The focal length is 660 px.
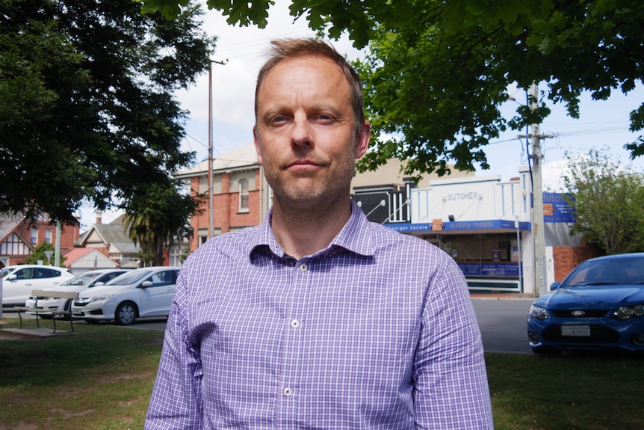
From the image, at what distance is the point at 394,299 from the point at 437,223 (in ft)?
101

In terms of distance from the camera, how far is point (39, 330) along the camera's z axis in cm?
1470

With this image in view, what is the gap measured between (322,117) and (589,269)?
10892 mm

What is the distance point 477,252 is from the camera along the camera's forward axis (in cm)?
3319

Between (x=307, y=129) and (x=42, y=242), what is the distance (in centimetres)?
7397

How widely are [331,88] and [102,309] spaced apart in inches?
657

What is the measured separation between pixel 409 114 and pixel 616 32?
277cm

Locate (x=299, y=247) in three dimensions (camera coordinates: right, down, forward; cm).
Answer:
(-7, 10, 205)

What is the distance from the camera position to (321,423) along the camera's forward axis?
5.74 ft

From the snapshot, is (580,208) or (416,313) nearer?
(416,313)

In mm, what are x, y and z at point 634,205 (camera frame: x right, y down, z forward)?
(14377, -447, 30203)

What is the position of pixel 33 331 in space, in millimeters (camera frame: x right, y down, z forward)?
(-6416, 2590, 14594)

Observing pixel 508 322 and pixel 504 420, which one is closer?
pixel 504 420

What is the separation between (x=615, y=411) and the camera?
669cm

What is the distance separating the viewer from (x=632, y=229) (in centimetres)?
3020

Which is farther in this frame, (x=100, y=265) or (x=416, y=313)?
(x=100, y=265)

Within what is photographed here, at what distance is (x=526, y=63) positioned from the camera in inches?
293

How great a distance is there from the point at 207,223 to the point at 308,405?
41.0 metres

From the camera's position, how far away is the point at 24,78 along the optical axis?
26.6ft

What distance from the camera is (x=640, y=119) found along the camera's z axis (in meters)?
8.70

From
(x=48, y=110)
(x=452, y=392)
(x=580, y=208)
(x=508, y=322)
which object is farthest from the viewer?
(x=580, y=208)

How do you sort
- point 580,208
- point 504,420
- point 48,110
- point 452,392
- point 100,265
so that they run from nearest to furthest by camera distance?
point 452,392 < point 504,420 < point 48,110 < point 580,208 < point 100,265

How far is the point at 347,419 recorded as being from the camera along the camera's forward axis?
1.74m
